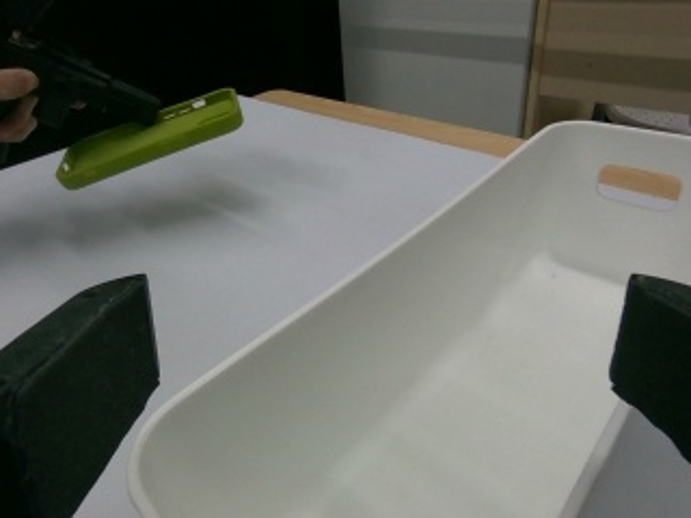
* **the surface at (664,396) camera depth:** 8 cm
* **the case located at (152,141) z distance from camera:** 36 cm
* **camera range to the surface at (556,225):** 30 cm
* **distance between the surface at (476,156) and the case located at (152,141):** 29 cm
